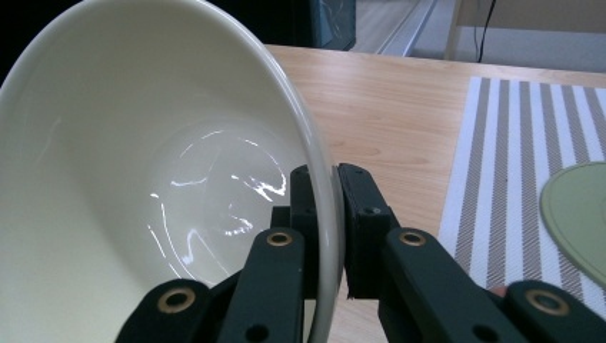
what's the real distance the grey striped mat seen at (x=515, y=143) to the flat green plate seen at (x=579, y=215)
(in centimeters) About 9.9 centimeters.
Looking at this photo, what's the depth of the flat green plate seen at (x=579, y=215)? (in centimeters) Roughly 24.7 centimeters from the viewpoint.
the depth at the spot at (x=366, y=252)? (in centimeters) About 7.4 centimeters.
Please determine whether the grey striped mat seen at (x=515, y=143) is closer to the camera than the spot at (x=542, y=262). No.
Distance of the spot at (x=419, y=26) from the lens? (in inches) Its depth is about 61.8 inches.
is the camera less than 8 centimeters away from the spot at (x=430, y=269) Yes.
